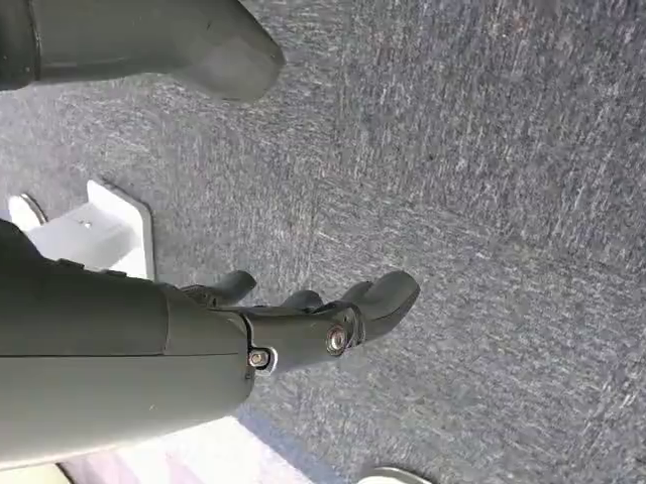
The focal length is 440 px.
[request] How far back from the lens is pixel (251, 413) in centimetres? Answer in a sentence.
[reply] Along the camera's viewing axis, pixel (251, 413) is 101.5 centimeters out.
[request] Estimate how far from the lens pixel (62, 237) is. Give it in centimetres. Answer in a sentence.
[reply] Along the camera's viewing axis, pixel (62, 237) is 98.9 centimeters out.
[request] which of pixel (556, 338) and pixel (572, 148) does the camera see from farther away
Answer in a sentence.
[reply] Of pixel (556, 338) and pixel (572, 148), the one farther from the camera is pixel (556, 338).
[request] Looking at this photo, what's the depth of pixel (516, 134) in centimetres? Answer in a sentence.
[reply] The camera is separated from pixel (516, 134) by 50.4 centimeters.
